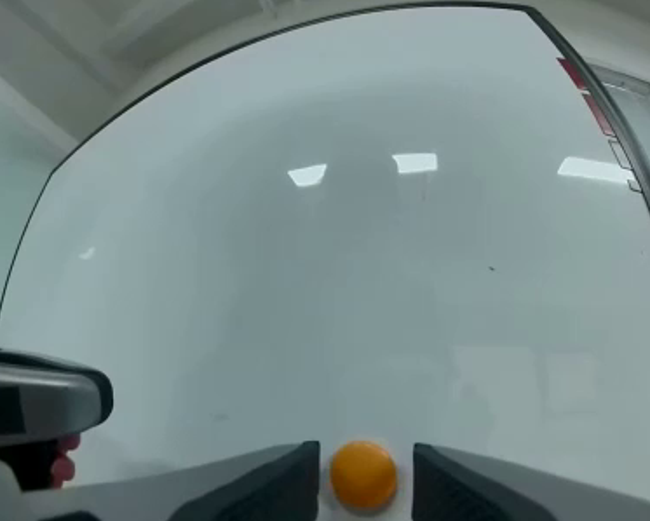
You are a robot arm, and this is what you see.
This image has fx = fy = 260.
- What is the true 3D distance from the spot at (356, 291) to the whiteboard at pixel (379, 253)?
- A string stretched from the spot at (356, 291) to the whiteboard at pixel (379, 253) would measure 2.5 cm.
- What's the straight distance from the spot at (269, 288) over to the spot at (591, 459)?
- The distance of the spot at (269, 288) from the spot at (591, 459) is about 20.3 cm.
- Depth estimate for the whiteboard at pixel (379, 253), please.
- The camera is separated from the whiteboard at pixel (379, 253) by 14.3 cm.
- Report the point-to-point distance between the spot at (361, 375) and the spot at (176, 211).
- A string stretched from the spot at (361, 375) to the spot at (176, 211) would measure 21.0 cm.
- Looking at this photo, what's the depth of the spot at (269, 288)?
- The camera is separated from the spot at (269, 288) by 15.7 cm.
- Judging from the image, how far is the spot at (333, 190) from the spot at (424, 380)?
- The estimated distance from the spot at (424, 380) to the spot at (333, 190) is 12.7 cm.
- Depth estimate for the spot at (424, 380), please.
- In camera coordinates, the spot at (424, 380) has a depth of 10.6 cm.
